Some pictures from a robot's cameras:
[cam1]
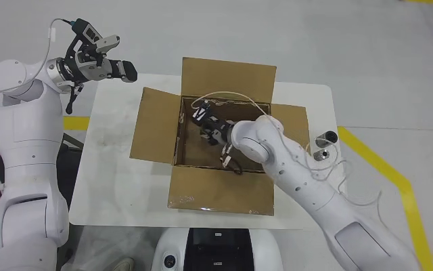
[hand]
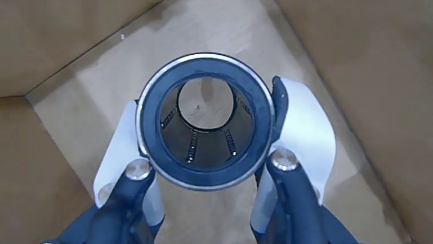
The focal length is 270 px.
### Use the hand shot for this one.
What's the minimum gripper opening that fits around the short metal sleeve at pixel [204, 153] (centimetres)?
4.9 cm

